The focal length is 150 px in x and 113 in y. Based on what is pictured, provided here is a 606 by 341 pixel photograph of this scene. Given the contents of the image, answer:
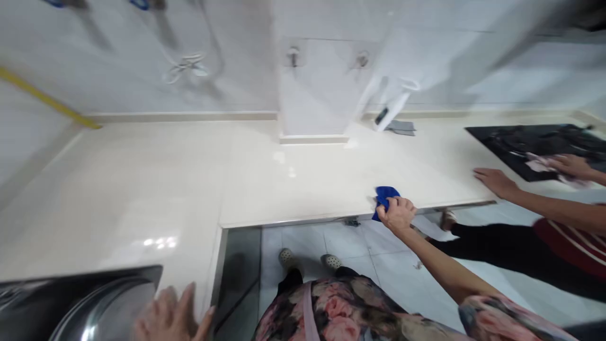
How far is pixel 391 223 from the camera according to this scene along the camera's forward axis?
459mm

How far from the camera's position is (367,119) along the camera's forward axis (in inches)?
30.16

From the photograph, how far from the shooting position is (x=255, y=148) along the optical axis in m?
0.657

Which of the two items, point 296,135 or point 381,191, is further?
point 296,135

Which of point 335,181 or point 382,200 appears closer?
point 382,200

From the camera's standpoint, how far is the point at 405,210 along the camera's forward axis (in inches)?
18.46

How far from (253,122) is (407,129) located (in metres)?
0.732

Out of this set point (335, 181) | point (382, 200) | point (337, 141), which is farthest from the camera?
point (337, 141)

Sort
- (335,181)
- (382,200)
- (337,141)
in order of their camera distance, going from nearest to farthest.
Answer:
(382,200), (335,181), (337,141)

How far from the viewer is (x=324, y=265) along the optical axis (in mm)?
1041

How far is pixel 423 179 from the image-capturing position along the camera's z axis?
67.1 centimetres

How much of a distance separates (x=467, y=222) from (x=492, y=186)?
3.245ft

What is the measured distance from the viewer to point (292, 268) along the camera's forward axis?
38.96 inches

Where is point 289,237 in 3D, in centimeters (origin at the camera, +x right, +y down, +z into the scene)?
(-13.8, 66.8, 116.1)

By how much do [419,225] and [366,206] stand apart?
1.256 m

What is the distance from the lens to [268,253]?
108.3cm

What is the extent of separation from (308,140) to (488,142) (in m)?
0.899

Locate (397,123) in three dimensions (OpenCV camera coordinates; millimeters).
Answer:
(449, -306, 769)

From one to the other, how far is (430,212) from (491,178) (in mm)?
956

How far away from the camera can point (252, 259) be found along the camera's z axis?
102.7 cm

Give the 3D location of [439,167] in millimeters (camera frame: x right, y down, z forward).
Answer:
(593, -15, 693)

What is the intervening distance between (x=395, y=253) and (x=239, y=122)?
1559 mm
